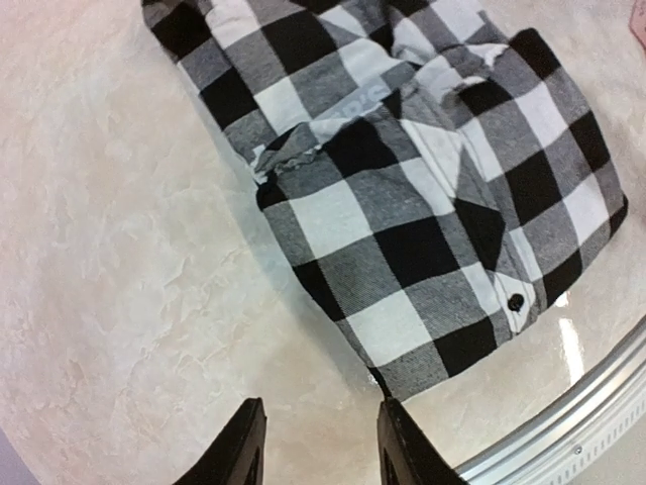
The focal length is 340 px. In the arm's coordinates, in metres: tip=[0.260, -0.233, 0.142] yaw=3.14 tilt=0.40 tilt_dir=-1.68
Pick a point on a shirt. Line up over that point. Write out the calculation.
Shirt: at (425, 152)
Spot straight below the gripper: (311, 307)
Offset right in the picture ≈ 0.060 m
Offset up in the picture ≈ 0.096 m
Picture right, in the arm's axes = (cos(yaw), sin(yaw)) = (cos(3.14), sin(3.14)) = (-1.000, 0.002)
Picture up, in the arm's axes = (-sin(yaw), cos(yaw)) = (-0.002, -1.000)
Move = offset right · picture right + offset up · picture up = 0.060 · (-1.000, 0.002) + 0.096 · (-0.002, -1.000) = (-0.060, -0.096) m
New position = tip + move = (0.260, -0.233) + (-0.060, -0.096) = (0.200, -0.329) m
Distance to move = √((-0.060)² + (-0.096)²) = 0.113 m
Lined up before moving (within 0.02 m)? 0.113 ≥ 0.02, so no
